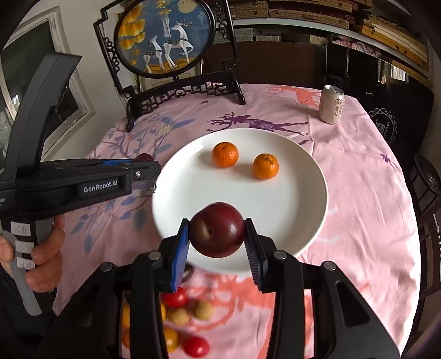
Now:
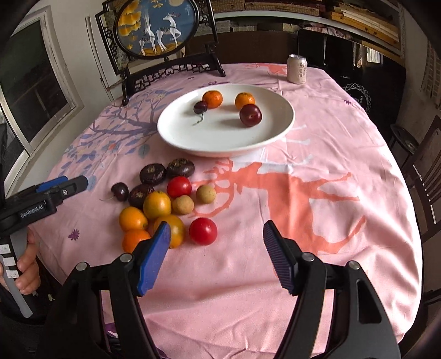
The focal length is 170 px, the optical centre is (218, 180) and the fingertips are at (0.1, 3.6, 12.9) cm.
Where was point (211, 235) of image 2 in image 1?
[202, 353]
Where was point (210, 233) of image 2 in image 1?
[202, 352]
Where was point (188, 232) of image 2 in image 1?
[181, 345]
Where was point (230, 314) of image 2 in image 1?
out of view
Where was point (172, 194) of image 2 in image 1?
[167, 304]
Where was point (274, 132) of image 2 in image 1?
[301, 230]
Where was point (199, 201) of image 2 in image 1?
[195, 316]
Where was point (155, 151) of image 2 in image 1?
[151, 226]
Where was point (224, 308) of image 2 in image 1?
out of view
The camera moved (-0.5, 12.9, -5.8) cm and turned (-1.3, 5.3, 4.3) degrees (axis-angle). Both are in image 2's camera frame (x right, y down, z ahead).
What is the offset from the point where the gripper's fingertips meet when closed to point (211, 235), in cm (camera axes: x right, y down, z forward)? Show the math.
In image 1: (202, 353)
Lens distortion: too large to triangulate
Depth ≈ 16.8 cm
Right of the camera ≈ -0.7 cm
Down from the camera ≈ 5.6 cm
Offset = (right, down, depth) − fingertips = (-0.7, 5.6, 16.8) − (0.1, 3.6, 12.9) = (-0.8, 2.0, 3.9) cm
If I closed now, would that point be between the fingertips? no
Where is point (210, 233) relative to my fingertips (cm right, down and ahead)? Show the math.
In image 1: (202, 352)
Lens distortion: too large to triangulate
Depth ≈ 16.8 cm
Right of the camera ≈ -0.8 cm
Down from the camera ≈ 5.5 cm
Offset = (right, down, depth) − fingertips = (-0.8, 5.5, 16.8) − (0.1, 3.6, 12.9) = (-0.9, 1.9, 3.9) cm
If I closed now, would that point be between the fingertips? no
